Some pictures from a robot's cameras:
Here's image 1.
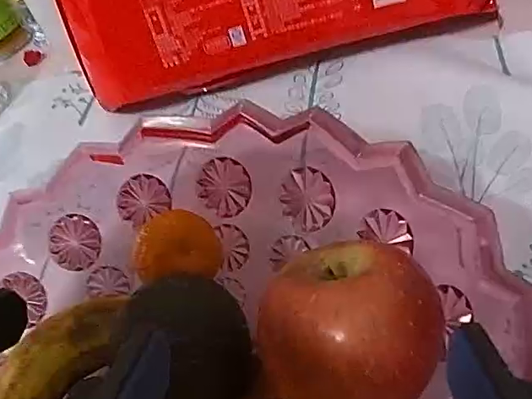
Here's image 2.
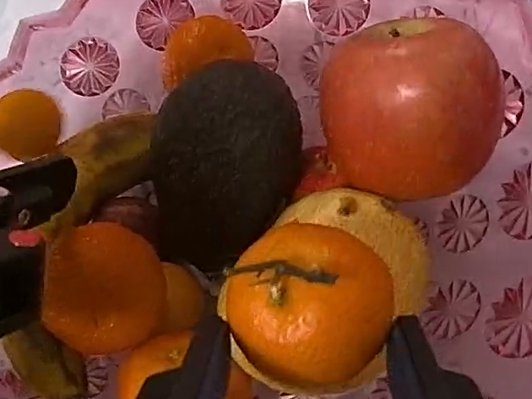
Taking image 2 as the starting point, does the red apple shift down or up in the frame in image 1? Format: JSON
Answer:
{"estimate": "down"}
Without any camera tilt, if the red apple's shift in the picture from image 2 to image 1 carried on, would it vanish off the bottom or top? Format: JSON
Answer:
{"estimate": "bottom"}
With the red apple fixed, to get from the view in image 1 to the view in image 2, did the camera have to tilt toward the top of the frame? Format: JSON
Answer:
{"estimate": "no"}
